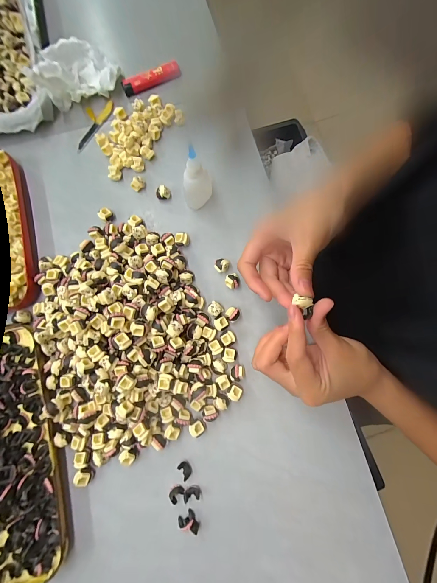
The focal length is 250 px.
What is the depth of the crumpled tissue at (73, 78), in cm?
31.4
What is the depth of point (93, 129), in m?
0.32
